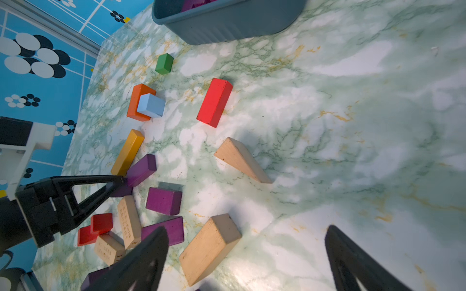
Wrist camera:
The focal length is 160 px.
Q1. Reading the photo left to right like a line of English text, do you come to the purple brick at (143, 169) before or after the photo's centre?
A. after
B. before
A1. B

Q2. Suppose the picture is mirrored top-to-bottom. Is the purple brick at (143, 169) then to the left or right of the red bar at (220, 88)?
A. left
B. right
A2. A

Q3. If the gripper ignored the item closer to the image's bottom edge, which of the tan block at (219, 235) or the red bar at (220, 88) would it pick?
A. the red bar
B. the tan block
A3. A

